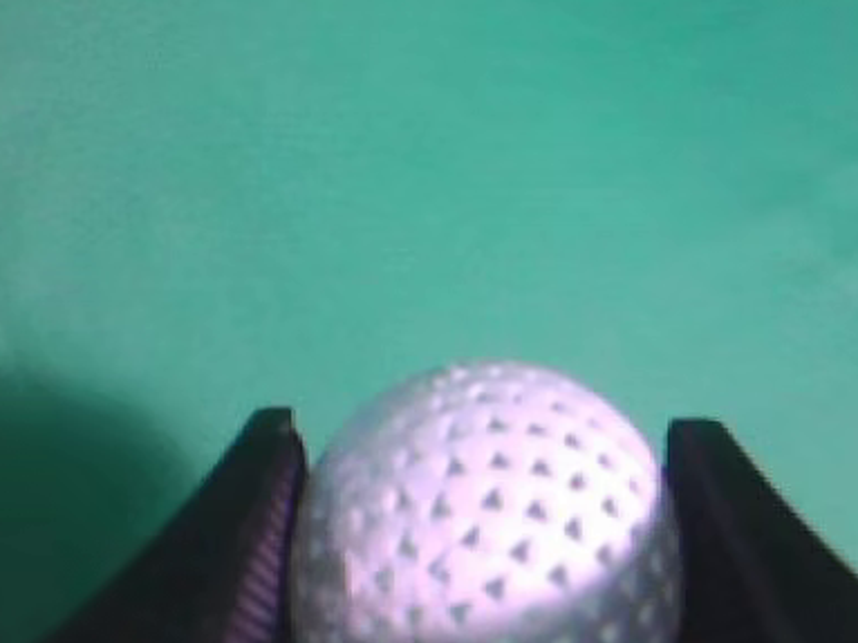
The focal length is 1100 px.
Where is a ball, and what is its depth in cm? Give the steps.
Position in the image: (489, 543)
Edges: (292, 556), (679, 556)
Span in the image = 679 - 292 = 387 px
Physical span: about 3.4 cm
Depth = focal length * physical span / span in the image = 1100 * 3.4 / 387 = 9.7 cm
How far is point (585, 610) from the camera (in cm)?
9.4
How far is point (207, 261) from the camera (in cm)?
26.2
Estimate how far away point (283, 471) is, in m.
0.099
